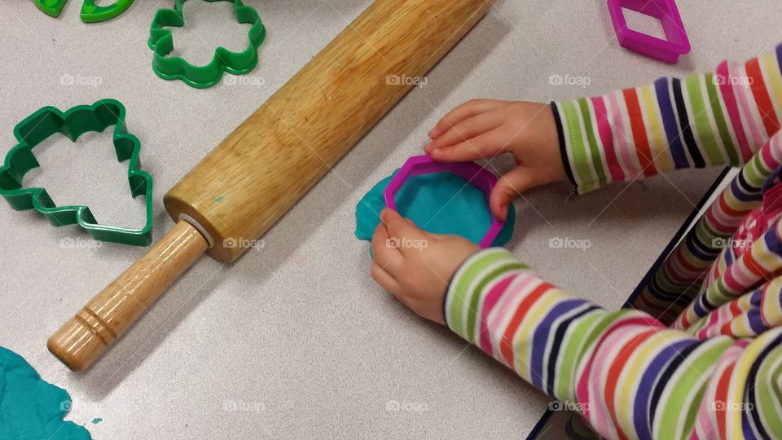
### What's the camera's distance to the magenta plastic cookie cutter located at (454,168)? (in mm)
712

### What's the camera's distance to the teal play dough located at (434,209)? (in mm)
706

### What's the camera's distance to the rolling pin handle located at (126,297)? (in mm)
645

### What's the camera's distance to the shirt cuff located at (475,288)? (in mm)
642

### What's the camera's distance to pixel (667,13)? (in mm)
798

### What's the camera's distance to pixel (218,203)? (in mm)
657

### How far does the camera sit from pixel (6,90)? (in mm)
739

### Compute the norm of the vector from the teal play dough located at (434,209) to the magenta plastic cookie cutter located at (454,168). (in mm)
32

